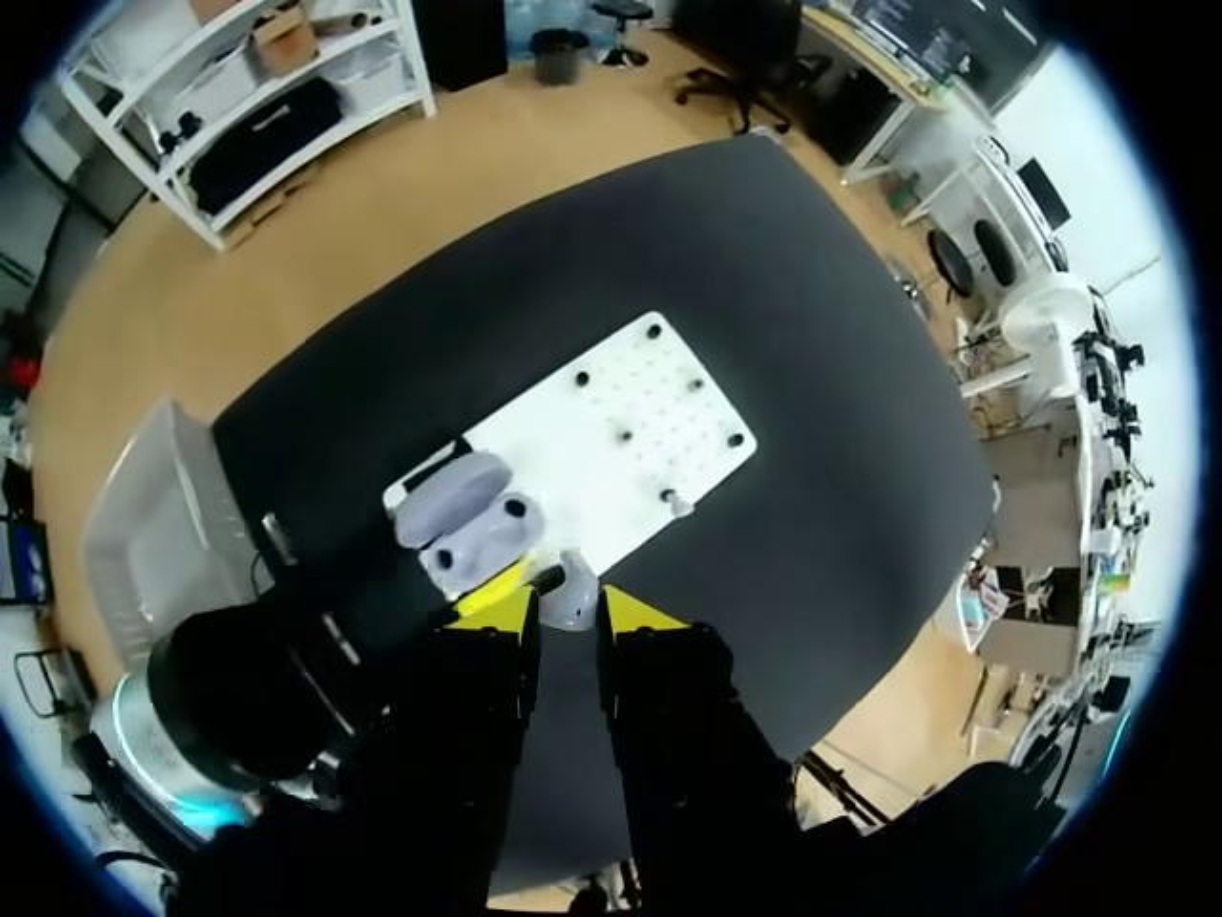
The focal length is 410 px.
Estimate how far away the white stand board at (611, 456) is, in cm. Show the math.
Real size ~ 15.9 cm
Endpoints: (556, 371), (659, 530)
Size in pixels = sqrt((659 - 556)**2 + (530 - 371)**2) = 189 px
Depth = focal length * real size / size in pixels = 410 * 15.9 / 189 = 34.5 cm
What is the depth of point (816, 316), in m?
0.380
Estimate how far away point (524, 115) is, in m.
1.284
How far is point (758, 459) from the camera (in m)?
0.349
